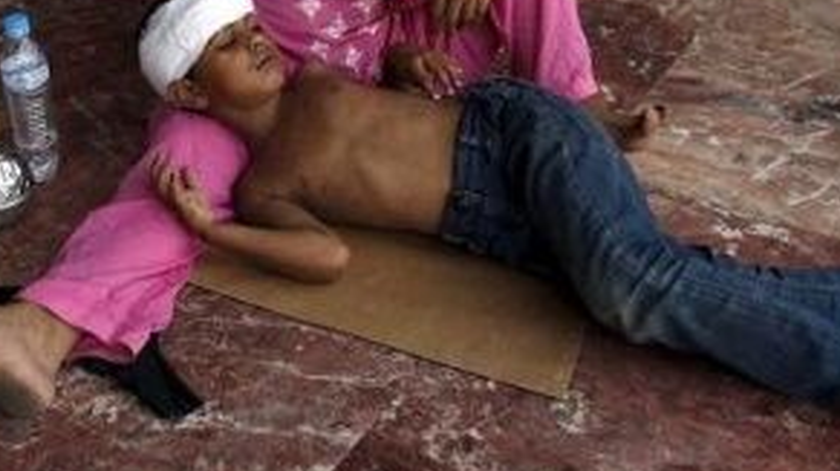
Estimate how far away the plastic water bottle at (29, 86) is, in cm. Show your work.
Edge pixels: (16, 10), (40, 184)
Physical span ~ 36.1 cm
Span in the image = sqrt((40 - 16)**2 + (184 - 10)**2) = 176 px
Focal length ~ 1150 px
Depth = focal length * physical span / span in the image = 1150 * 36.1 / 176 = 235.9 cm
